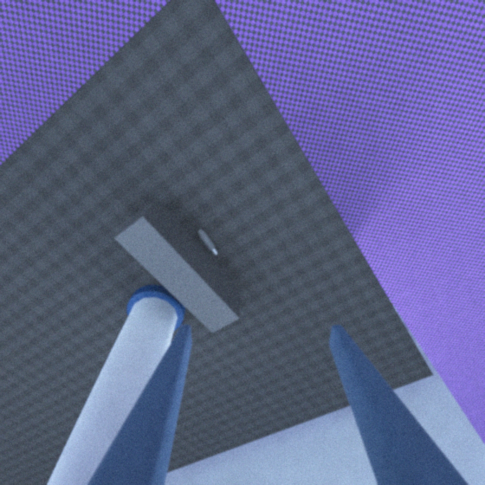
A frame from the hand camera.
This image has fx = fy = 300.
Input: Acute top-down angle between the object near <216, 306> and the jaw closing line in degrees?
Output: 54 degrees
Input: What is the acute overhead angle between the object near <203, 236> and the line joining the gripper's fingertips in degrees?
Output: 60 degrees
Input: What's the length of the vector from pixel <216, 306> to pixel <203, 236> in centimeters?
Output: 9.7 centimetres
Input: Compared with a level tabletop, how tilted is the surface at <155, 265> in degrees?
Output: 0 degrees
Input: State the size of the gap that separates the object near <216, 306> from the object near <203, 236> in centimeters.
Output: 0.9 centimetres
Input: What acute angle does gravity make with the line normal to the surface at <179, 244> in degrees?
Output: 90 degrees
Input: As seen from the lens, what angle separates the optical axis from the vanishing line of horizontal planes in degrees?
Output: 62 degrees
